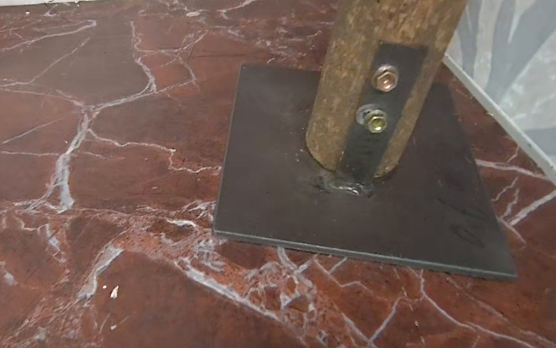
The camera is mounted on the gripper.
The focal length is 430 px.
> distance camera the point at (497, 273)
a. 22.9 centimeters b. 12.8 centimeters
a
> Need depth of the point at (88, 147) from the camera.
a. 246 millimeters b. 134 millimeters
a
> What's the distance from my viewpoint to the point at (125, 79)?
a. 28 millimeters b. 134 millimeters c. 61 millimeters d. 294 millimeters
d
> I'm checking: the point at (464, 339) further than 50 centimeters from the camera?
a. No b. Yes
a
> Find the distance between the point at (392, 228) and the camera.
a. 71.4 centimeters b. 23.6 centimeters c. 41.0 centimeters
b
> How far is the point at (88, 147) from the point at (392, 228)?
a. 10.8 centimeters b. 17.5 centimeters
b
